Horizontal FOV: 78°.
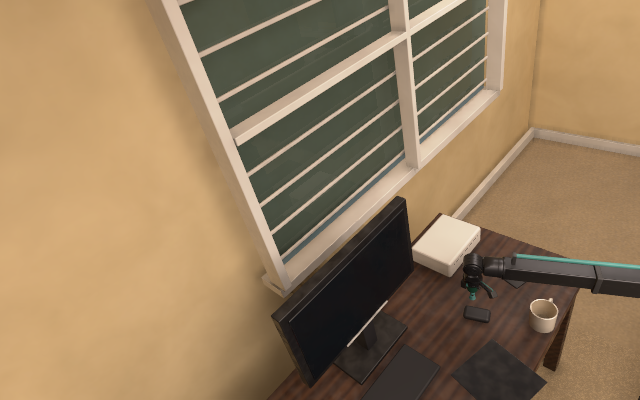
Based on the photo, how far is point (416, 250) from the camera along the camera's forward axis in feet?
5.955

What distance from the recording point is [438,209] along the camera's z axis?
2.899 m

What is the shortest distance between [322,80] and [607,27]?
2.634 m

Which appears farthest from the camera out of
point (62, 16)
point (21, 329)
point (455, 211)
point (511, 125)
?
point (511, 125)

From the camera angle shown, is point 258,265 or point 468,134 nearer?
point 258,265

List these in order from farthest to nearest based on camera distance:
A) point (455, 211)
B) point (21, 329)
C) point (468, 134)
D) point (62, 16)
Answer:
point (455, 211) > point (468, 134) > point (21, 329) > point (62, 16)

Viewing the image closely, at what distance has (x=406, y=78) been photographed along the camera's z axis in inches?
72.14

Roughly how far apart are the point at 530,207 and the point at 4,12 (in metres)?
3.182

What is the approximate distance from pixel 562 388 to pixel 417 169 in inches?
52.06

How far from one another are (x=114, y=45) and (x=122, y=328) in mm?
927

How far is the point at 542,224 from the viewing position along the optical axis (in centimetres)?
287.7

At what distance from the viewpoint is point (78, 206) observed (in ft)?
3.837

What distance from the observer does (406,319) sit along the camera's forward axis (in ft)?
5.404

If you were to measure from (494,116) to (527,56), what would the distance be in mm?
607

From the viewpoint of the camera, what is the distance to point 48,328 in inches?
47.72

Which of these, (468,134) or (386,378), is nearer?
(386,378)

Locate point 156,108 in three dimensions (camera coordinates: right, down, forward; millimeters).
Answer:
(-510, -285, 1245)

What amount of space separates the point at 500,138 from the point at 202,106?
286.0cm

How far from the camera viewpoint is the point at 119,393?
1.457 metres

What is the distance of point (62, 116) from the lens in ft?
3.523

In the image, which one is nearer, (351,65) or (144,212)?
(144,212)

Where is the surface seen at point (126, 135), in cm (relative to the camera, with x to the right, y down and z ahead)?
(-58.5, -19.5, 120.6)

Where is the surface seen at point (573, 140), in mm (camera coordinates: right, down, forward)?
(2212, -519, 3482)
